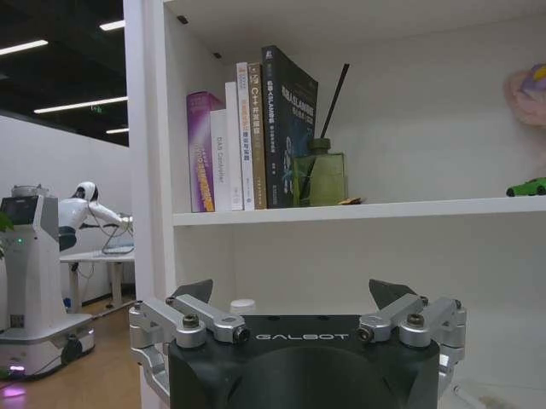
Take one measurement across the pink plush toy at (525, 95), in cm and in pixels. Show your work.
Actual span ~ 8.7 cm
Opposite edges: (525, 72), (525, 123)
Span in pixels = 123 - 72 = 51 px
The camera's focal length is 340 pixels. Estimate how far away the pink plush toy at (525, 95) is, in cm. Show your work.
Distance from the camera = focal length * actual span / span in pixels = 340 * 8.7 / 51 = 58.0 cm
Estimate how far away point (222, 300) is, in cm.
67.5
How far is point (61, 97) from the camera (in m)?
6.504
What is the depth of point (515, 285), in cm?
61.0
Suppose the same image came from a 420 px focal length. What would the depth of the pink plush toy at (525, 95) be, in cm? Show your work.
Distance from the camera = focal length * actual span / span in pixels = 420 * 8.7 / 51 = 71.6 cm
